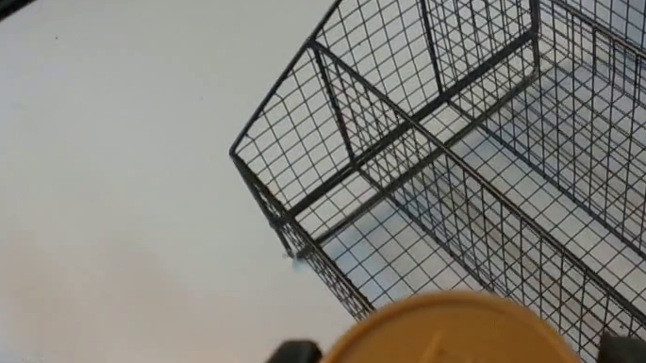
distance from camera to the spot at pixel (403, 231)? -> The depth is 58cm.
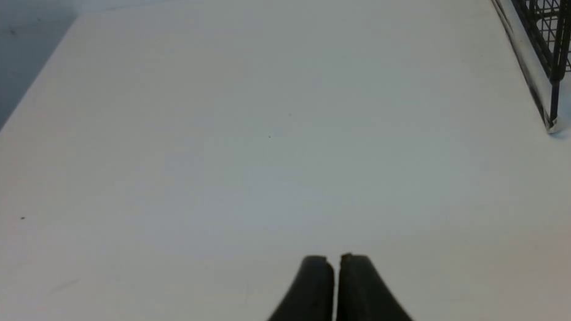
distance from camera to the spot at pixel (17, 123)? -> The depth is 48cm.
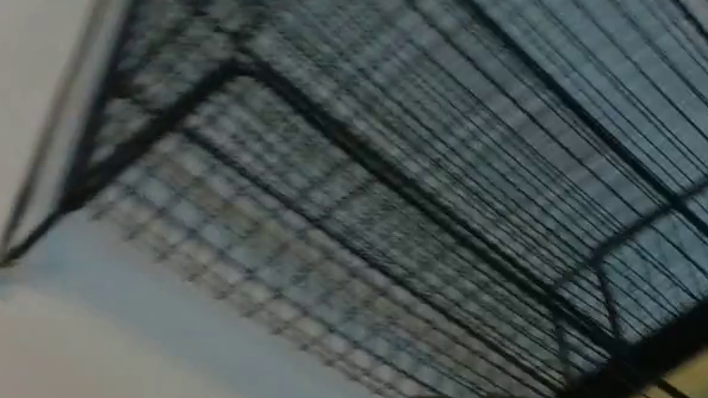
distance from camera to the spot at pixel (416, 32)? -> The depth is 65cm.
